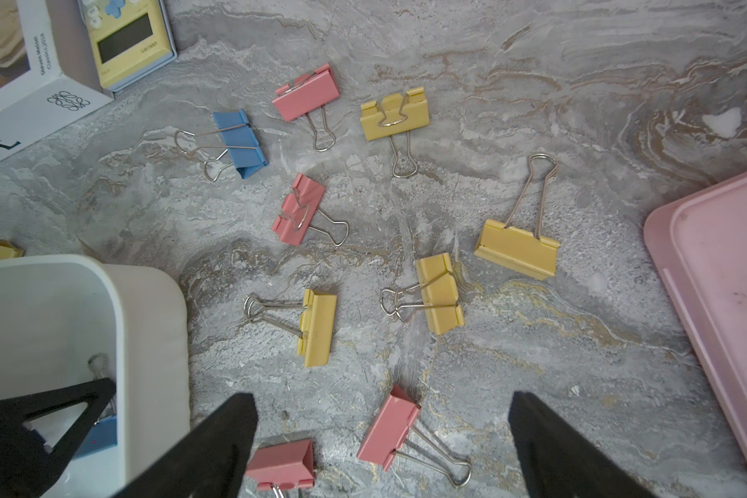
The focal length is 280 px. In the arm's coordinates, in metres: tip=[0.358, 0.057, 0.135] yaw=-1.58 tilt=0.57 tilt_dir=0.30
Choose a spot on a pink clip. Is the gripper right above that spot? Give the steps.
Pink clip: pixel (313, 89)
Going straight down, the gripper lands at: (417, 330)
Offset right in the picture ≈ -0.081 m
Offset up in the picture ≈ 0.176 m
Picture right, in the arm's axes = (cos(yaw), sin(yaw)) = (cos(-1.58), sin(-1.58)) = (-0.009, -1.000)
Picture up, in the arm's axes = (-sin(yaw), cos(yaw)) = (1.000, -0.009)
Move = offset right · picture right + offset up · picture up = -0.081 · (-0.009, -1.000) + 0.176 · (1.000, -0.009) = (0.177, 0.079) m
New position = tip + move = (0.358, 0.057) + (0.177, 0.079) = (0.535, 0.136) m
Distance to move = √(0.177² + 0.079²) = 0.194 m
Lined up (within 0.02 m)? 0.194 ≥ 0.02, so no
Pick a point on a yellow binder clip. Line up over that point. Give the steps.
Yellow binder clip: pixel (508, 246)
Going straight down, the gripper lands at: (417, 330)
Offset right in the picture ≈ 0.064 m
Offset up in the picture ≈ 0.060 m
Picture right, in the arm's axes = (cos(yaw), sin(yaw)) = (cos(-1.58), sin(-1.58)) = (-0.009, -1.000)
Picture up, in the arm's axes = (-sin(yaw), cos(yaw)) = (1.000, -0.009)
Move = offset right · picture right + offset up · picture up = 0.064 · (-0.009, -1.000) + 0.060 · (1.000, -0.009) = (0.059, -0.065) m
New position = tip + move = (0.358, 0.057) + (0.059, -0.065) = (0.417, -0.008) m
Distance to move = √(0.059² + (-0.065)²) = 0.088 m
Lined up to begin with (within 0.02 m)? 0.088 ≥ 0.02, so no
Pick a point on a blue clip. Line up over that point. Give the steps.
Blue clip: pixel (240, 145)
Going straight down, the gripper lands at: (417, 330)
Offset right in the picture ≈ -0.145 m
Offset up in the picture ≈ 0.139 m
Picture right, in the arm's axes = (cos(yaw), sin(yaw)) = (cos(-1.58), sin(-1.58)) = (-0.009, -1.000)
Picture up, in the arm's axes = (-sin(yaw), cos(yaw)) = (1.000, -0.009)
Move = offset right · picture right + offset up · picture up = -0.145 · (-0.009, -1.000) + 0.139 · (1.000, -0.009) = (0.140, 0.144) m
New position = tip + move = (0.358, 0.057) + (0.140, 0.144) = (0.498, 0.201) m
Distance to move = √(0.140² + 0.144²) = 0.201 m
Lined up to begin with (within 0.02 m)? 0.201 ≥ 0.02, so no
